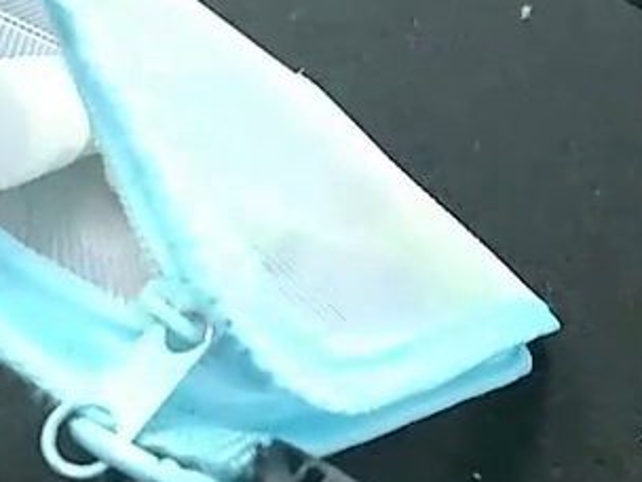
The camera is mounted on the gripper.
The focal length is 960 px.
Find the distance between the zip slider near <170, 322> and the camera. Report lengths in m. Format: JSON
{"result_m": 0.133}
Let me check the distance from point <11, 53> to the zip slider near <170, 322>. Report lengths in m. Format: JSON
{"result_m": 0.063}
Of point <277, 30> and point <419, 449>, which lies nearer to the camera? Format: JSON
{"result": "point <419, 449>"}
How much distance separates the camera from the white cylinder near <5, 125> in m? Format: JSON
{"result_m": 0.159}
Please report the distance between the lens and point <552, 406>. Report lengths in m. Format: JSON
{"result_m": 0.275}
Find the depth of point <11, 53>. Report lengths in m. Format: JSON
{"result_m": 0.165}
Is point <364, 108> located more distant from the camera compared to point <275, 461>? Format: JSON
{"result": true}
